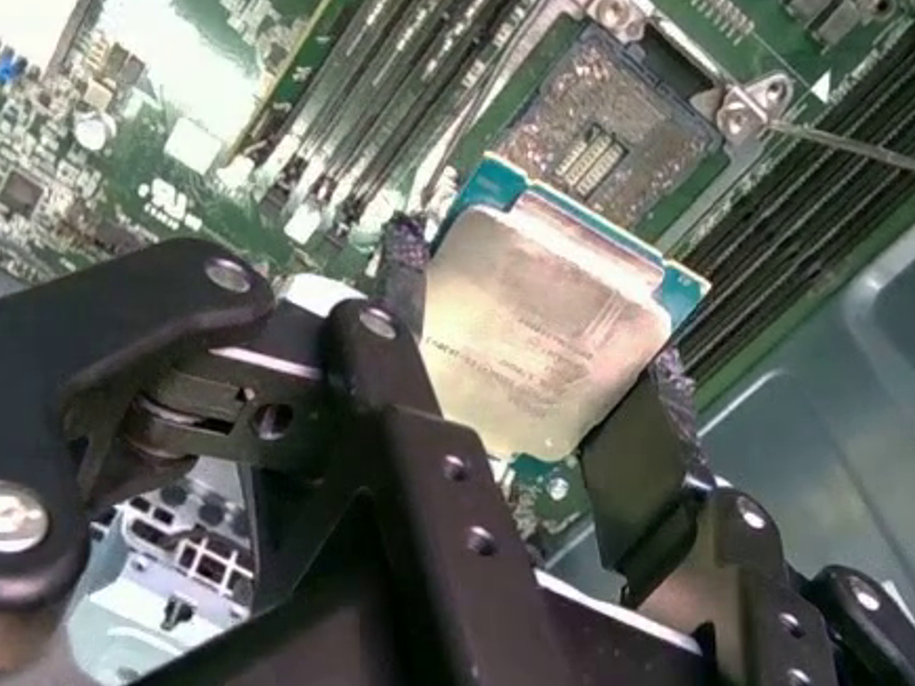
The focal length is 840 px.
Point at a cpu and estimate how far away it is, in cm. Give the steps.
Position in the image: (556, 301)
Endpoints: (427, 260), (629, 385)
Size in the image = sqrt((629 - 427)^2 + (385 - 260)^2) = 238 px
Physical size ≈ 4.2 cm
Distance = focal length * physical size / size in the image = 840 * 4.2 / 238 = 14.8 cm
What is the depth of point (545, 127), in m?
0.237
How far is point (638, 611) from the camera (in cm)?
12.1
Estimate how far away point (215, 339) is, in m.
0.097
